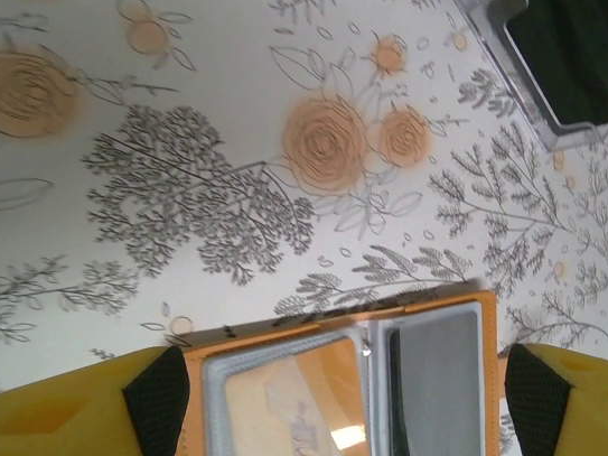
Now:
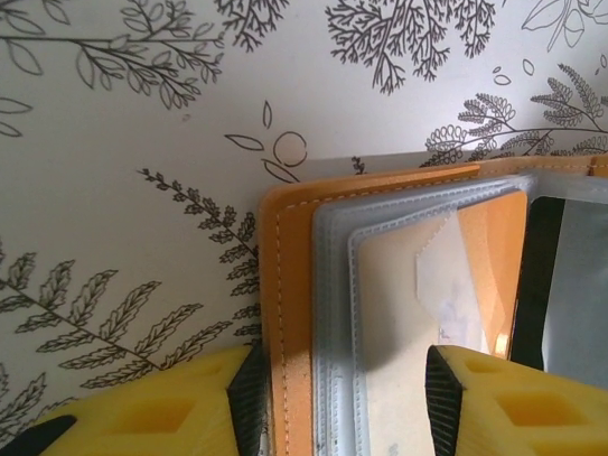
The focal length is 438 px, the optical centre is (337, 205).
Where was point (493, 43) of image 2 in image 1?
[314, 243]
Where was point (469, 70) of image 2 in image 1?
[300, 262]
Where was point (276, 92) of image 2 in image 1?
[170, 296]
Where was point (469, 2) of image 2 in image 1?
[293, 225]
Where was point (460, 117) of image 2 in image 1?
[298, 290]
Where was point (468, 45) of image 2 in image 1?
[296, 248]
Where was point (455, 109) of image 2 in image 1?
[293, 286]
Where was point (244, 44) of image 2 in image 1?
[150, 275]
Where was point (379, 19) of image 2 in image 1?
[232, 247]
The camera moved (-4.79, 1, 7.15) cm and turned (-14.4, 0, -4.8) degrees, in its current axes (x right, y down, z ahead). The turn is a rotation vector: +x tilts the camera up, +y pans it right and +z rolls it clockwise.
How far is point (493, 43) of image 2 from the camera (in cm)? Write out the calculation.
Match in image 1: (314, 243)
Lens distortion: small
Without the rotation = (314, 243) rotated by (14.4, 0, 4.8) degrees = (315, 130)
Parallax in x = 315 - 493 = -178 px
Pixels from centre = 315 - 337 = -22 px
Depth = (focal length * move right - pixels from centre * move ahead) / parallax = (438 * (-4.79) - (-22) * 7.15) / (-178) = (-2098.02 - (-157.3)) / (-178) = -1940.72 / (-178) = 10.9 cm
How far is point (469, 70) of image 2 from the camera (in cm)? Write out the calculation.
Match in image 1: (300, 262)
Lens distortion: small
Without the rotation = (300, 262) rotated by (14.4, 0, 4.8) degrees = (300, 148)
Parallax in x = 300 - 469 = -169 px
Pixels from centre = 300 - 337 = -37 px
Depth = (focal length * move right - pixels from centre * move ahead) / parallax = (438 * (-4.79) - (-37) * 7.15) / (-169) = (-2098.02 - (-264.55)) / (-169) = -1833.47 / (-169) = 10.8 cm
